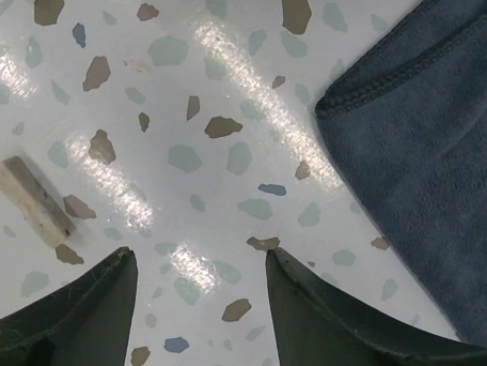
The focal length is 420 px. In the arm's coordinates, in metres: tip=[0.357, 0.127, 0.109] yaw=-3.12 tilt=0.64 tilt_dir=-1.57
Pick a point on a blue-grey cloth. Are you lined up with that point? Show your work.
Blue-grey cloth: pixel (428, 123)
Spot straight below the gripper: (198, 196)
Gap right in the image ≈ 0.123 m
Gap up in the image ≈ 0.042 m
Image right, in the arm's axes = (cos(yaw), sin(yaw)) = (cos(-3.12), sin(-3.12)) = (-1.000, -0.022)
Image up, in the arm's axes = (-sin(yaw), cos(yaw)) = (0.022, -1.000)
Move = gap right · image right + gap up · image up = 0.123 · (-1.000, -0.022) + 0.042 · (0.022, -1.000) = (-0.122, -0.045) m
New position = tip + move = (0.357, 0.127) + (-0.122, -0.045) = (0.235, 0.082) m
Length of the move = √((-0.122)² + (-0.045)²) = 0.130 m
Lined up (within 0.02 m)? 0.130 ≥ 0.02, so no
